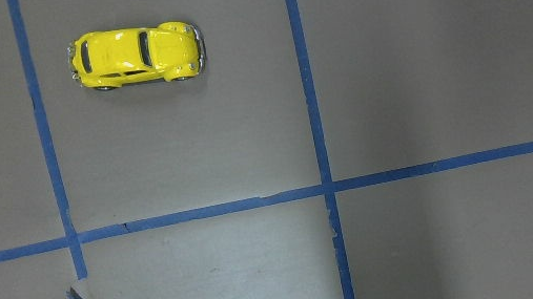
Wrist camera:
the car @ [136, 55] physical width (inches) ... 1.8
